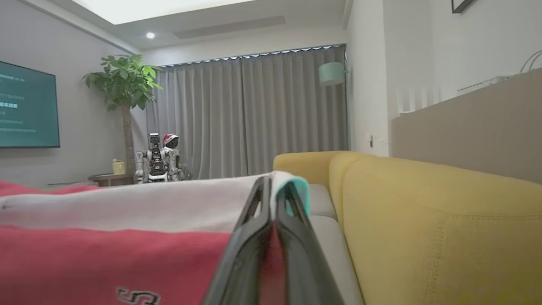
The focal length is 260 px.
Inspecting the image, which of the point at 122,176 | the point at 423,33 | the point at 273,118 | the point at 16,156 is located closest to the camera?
the point at 423,33

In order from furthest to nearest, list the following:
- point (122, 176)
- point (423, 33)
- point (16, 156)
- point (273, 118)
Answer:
point (273, 118) > point (122, 176) > point (16, 156) > point (423, 33)

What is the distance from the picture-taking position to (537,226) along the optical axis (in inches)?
13.05

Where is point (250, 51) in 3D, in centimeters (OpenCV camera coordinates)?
(-30.8, -148.9, 393.5)

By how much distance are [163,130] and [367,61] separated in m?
3.199

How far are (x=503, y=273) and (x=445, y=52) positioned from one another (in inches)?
59.45

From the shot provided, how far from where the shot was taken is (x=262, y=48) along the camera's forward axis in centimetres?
391.0

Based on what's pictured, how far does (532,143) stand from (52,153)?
11.255 ft

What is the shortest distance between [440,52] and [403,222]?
1.447 m

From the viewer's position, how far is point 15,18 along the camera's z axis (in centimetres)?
236.0

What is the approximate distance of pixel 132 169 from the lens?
131.39 inches

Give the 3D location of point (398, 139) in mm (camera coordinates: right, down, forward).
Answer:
(756, -78, 1561)

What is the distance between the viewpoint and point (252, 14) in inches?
135.54

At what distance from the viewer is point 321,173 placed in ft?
9.064

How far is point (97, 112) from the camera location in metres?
3.212

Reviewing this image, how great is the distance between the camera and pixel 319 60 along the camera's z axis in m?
3.800

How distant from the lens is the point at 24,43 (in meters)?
2.424

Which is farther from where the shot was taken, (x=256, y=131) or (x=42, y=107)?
(x=256, y=131)

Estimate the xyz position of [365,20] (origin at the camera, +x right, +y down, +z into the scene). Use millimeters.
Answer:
(812, -1133, 2284)

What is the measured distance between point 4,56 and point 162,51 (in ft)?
7.017

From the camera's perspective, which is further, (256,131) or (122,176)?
(256,131)

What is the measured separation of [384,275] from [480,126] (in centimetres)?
53.0

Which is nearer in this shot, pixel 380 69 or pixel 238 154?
pixel 380 69
